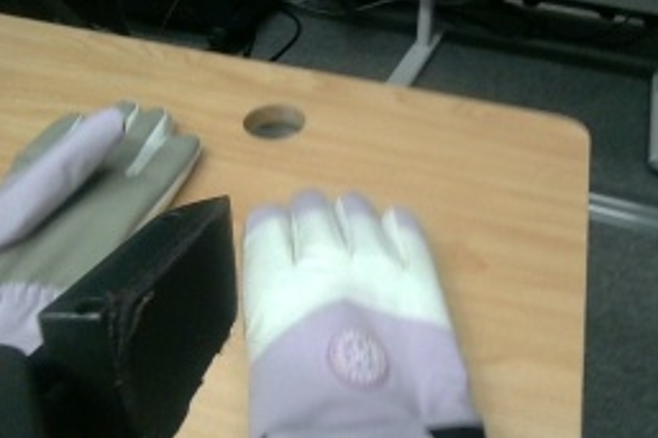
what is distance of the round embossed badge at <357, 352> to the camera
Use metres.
0.253 metres
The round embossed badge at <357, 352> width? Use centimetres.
2.6 centimetres
